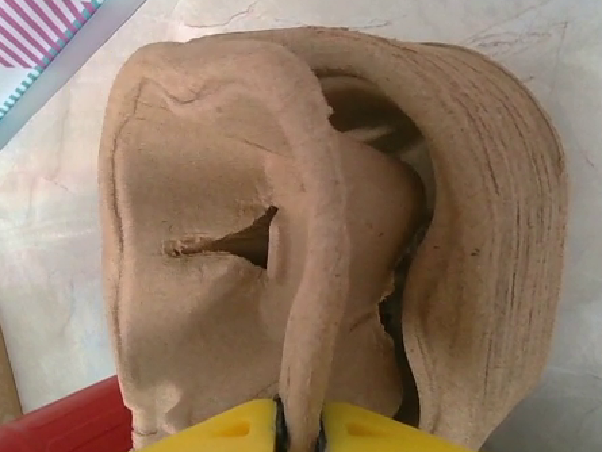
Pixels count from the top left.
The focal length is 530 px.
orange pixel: No orange in view.
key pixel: Not in frame.
